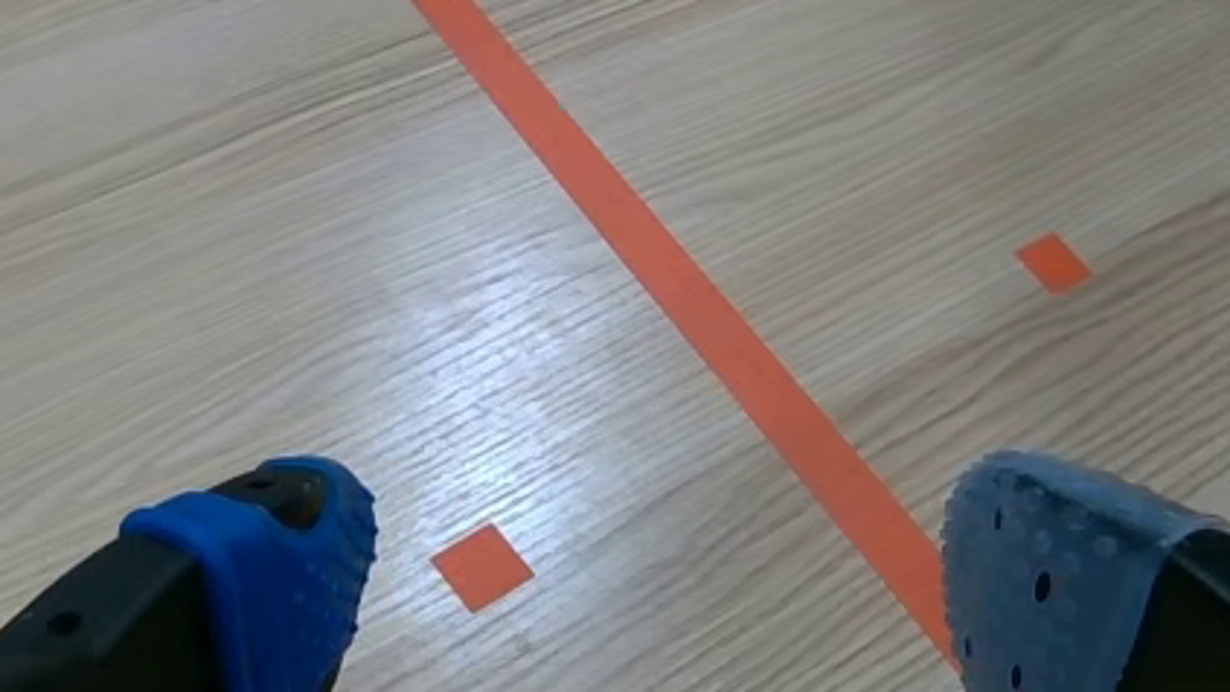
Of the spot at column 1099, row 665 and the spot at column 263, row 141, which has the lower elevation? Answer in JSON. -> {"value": "spot at column 263, row 141"}
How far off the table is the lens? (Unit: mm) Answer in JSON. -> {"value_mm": 285}
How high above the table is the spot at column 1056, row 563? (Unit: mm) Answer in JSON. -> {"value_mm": 188}
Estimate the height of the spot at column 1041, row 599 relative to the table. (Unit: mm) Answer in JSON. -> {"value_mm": 183}
